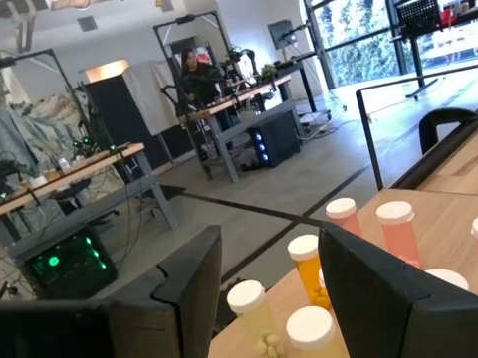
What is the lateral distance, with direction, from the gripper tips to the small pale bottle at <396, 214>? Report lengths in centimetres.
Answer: The left/right gap between the gripper fingers and the small pale bottle at <396, 214> measures 11.0 centimetres right.
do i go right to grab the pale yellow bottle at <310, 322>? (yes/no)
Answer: yes
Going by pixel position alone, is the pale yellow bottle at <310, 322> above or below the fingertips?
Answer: In the picture, the pale yellow bottle at <310, 322> is below the fingertips.
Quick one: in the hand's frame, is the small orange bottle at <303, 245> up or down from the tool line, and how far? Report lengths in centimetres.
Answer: The up/down move of the end effector in its own frame that lines it up with the small orange bottle at <303, 245> is 8.6 centimetres down.
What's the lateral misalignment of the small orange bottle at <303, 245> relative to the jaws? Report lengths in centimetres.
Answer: The off-center distance of the small orange bottle at <303, 245> from the gripper centerline is 4.3 centimetres right.
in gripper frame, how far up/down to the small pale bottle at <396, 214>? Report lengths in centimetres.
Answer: In the gripper frame, the vertical correction needed to align with the small pale bottle at <396, 214> is 5.2 centimetres down.
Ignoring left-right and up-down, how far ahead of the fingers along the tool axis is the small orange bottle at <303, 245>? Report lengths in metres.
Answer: The approach depth from the fingertips to the small orange bottle at <303, 245> is about 0.138 metres.
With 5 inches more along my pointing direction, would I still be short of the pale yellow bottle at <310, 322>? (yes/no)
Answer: no
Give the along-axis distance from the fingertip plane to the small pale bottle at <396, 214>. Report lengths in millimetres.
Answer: The forward distance from the fingertips along the approach axis to the small pale bottle at <396, 214> is 126 millimetres.
